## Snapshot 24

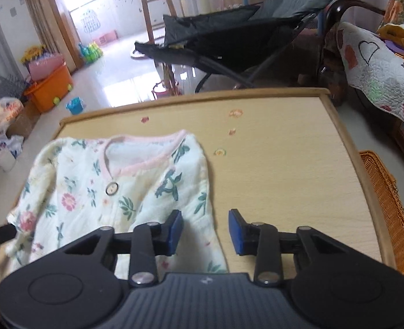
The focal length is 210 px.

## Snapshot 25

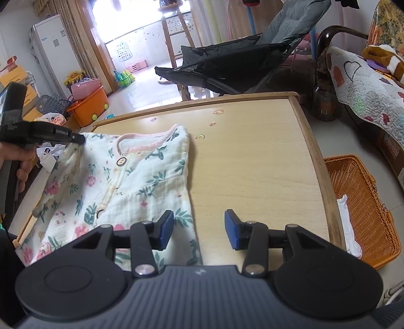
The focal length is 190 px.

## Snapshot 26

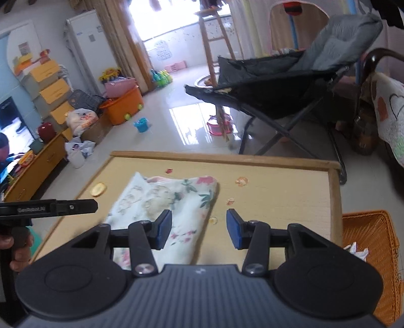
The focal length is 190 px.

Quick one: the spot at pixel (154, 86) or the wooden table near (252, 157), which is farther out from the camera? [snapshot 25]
The spot at pixel (154, 86).
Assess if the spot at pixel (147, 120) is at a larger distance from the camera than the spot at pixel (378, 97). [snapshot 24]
Nope.
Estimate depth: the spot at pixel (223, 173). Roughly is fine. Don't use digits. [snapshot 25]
Two hundred fifteen millimetres.
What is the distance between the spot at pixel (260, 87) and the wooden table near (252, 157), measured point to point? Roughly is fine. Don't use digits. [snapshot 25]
Five hundred ninety-two millimetres.
